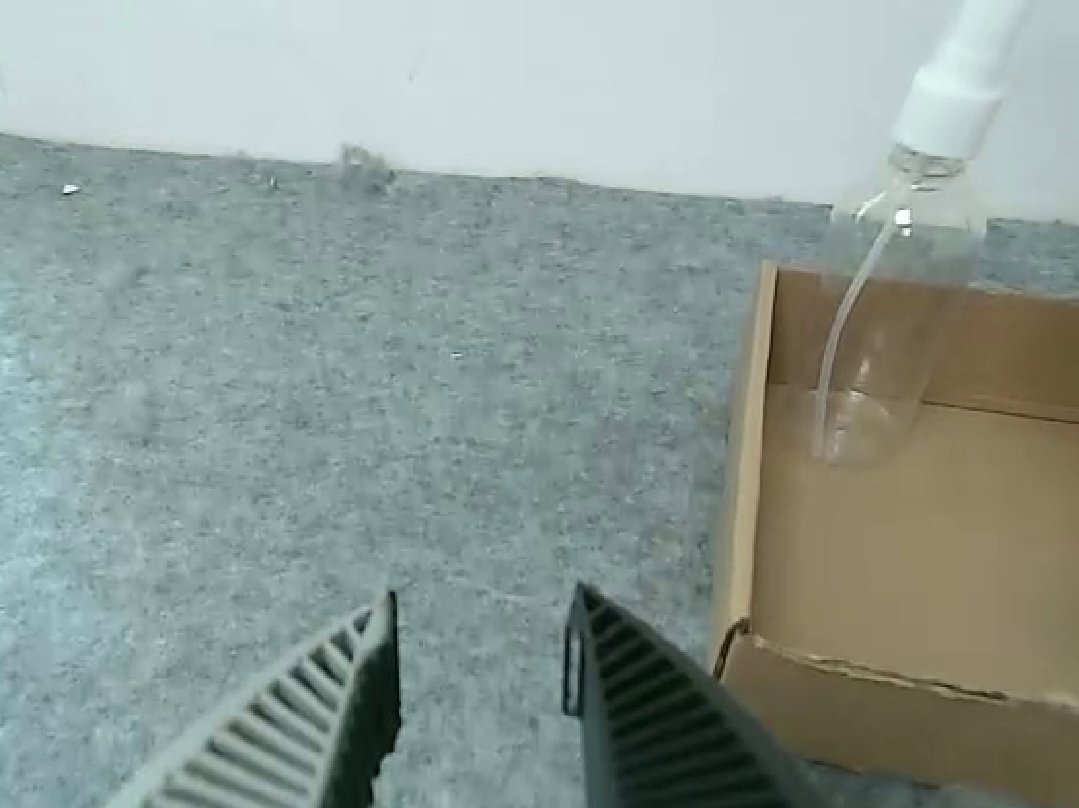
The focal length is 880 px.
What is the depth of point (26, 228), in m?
0.400
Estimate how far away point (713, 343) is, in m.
0.358
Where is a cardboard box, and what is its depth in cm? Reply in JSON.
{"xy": [916, 608], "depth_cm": 26.2}
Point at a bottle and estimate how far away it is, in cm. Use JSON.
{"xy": [904, 242], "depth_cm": 27.1}
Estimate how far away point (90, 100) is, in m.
0.496
